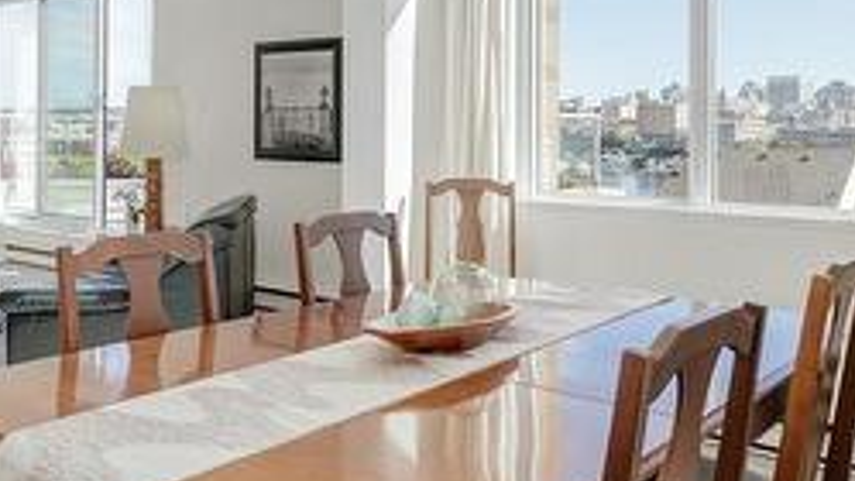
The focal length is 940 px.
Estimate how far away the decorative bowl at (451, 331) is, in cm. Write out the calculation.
Endpoints: (365, 331), (513, 313)
Real span ≈ 31.4 cm
Apparent span = sqrt((513 - 365)^2 + (331 - 313)^2) = 149 px
Distance = focal length * real span / apparent span = 940 * 31.4 / 149 = 198.1 cm
